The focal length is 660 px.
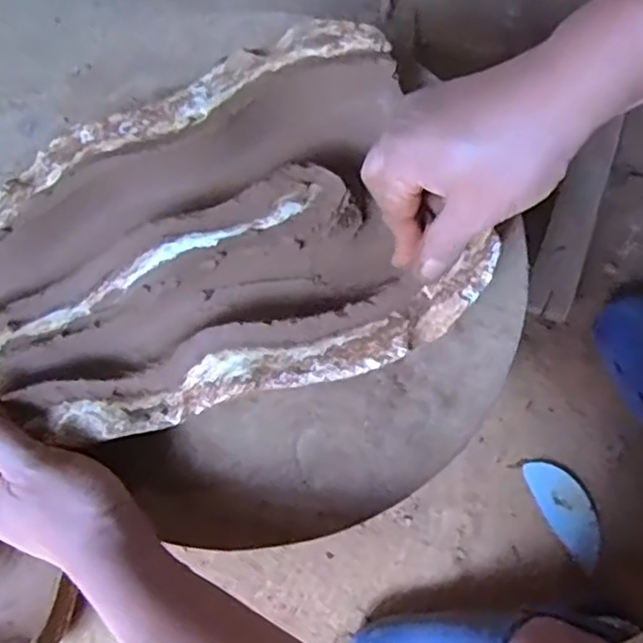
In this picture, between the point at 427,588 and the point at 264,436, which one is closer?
the point at 264,436

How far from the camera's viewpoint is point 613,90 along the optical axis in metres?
0.301

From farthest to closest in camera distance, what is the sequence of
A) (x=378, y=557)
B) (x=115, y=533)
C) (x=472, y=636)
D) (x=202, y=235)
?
(x=378, y=557) → (x=472, y=636) → (x=202, y=235) → (x=115, y=533)

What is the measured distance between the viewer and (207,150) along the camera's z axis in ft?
1.440

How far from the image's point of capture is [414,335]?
412 millimetres

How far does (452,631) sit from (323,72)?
19.86 inches

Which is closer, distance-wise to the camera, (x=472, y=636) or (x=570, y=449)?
(x=472, y=636)

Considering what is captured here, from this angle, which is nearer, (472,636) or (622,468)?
(472,636)

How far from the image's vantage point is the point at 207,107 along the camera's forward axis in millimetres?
437

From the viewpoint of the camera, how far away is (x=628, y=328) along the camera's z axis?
27.13 inches

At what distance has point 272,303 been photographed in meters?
0.423

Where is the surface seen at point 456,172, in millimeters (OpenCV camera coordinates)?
(70, -77, 342)

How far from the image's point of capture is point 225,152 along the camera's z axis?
44.3 cm

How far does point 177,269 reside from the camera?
40.2cm

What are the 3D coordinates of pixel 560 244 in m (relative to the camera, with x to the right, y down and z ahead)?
(0.261, -0.084, 0.721)

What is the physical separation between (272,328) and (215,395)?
0.170 feet

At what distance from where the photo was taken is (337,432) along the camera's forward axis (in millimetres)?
437

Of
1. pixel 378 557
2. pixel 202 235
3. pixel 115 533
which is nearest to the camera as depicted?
pixel 115 533

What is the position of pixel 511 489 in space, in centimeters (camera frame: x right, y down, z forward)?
(20.1, 17.8, 70.2)

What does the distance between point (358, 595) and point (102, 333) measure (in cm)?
41.7

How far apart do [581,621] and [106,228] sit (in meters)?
0.507

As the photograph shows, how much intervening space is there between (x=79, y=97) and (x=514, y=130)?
344 mm

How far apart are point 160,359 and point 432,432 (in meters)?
0.184
